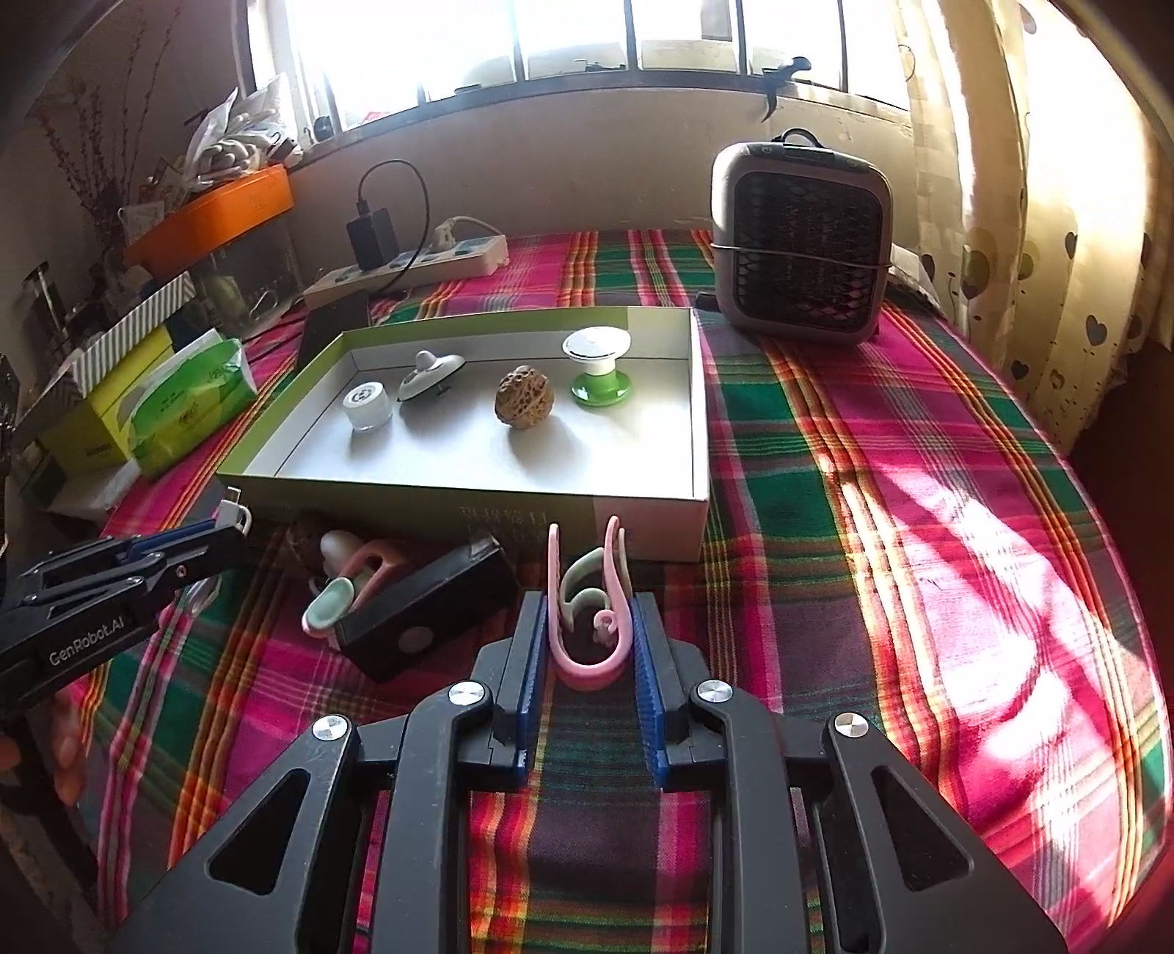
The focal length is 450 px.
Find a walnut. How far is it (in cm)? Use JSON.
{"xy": [523, 402], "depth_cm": 21.4}
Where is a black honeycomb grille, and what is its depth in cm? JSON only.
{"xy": [780, 213], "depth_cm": 21.2}
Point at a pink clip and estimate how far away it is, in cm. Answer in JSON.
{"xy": [613, 621], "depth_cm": 11.4}
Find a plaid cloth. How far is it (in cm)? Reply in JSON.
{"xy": [907, 561], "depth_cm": 15.2}
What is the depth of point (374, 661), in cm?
13.3
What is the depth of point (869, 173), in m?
0.176
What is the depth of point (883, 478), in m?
0.183
